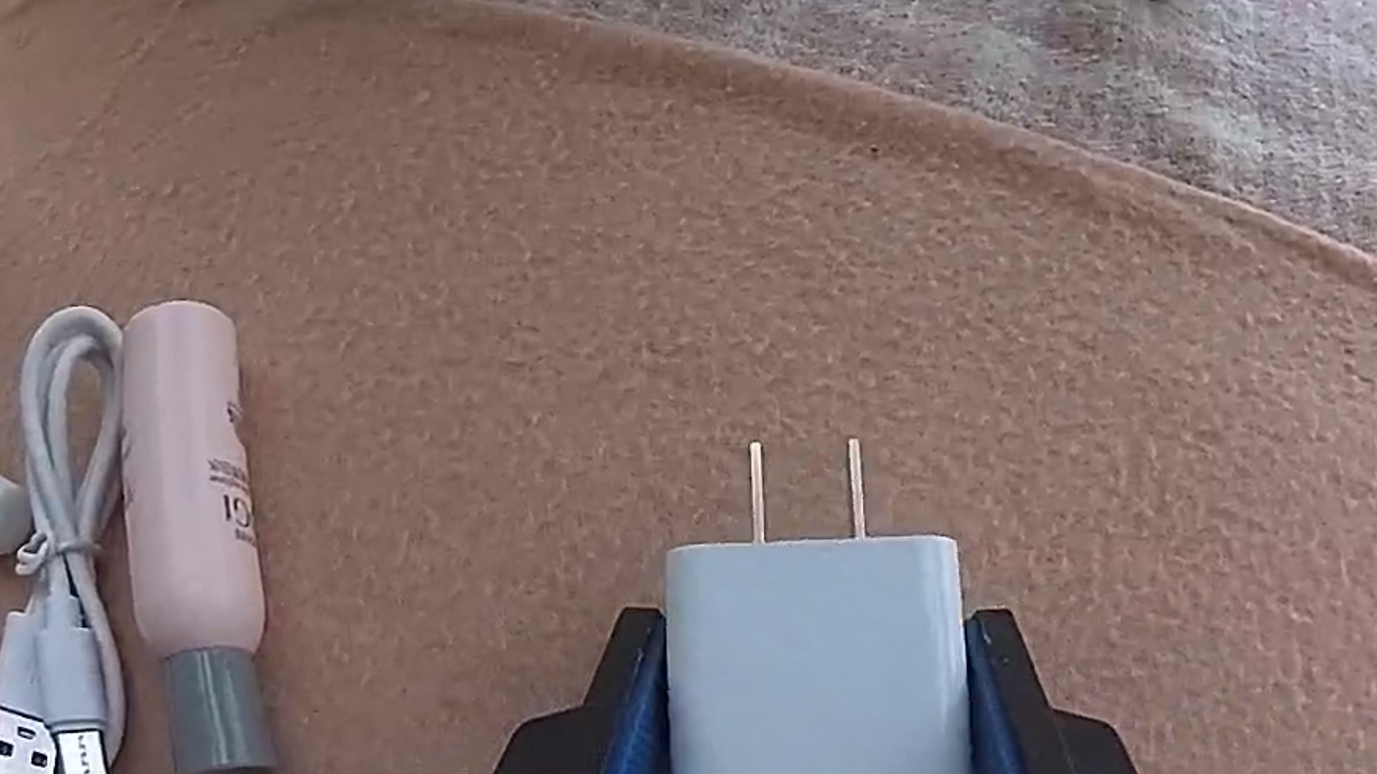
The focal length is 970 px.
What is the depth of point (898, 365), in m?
0.149
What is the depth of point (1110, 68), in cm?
18.4
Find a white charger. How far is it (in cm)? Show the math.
Pixel: (821, 760)
Edges: (669, 698), (966, 682)
Span in pixels = sqrt((966 - 669)**2 + (698 - 682)**2) = 297 px
Real span ~ 3.3 cm
Distance = focal length * real span / span in pixels = 970 * 3.3 / 297 = 10.8 cm
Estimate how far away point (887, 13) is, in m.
0.188
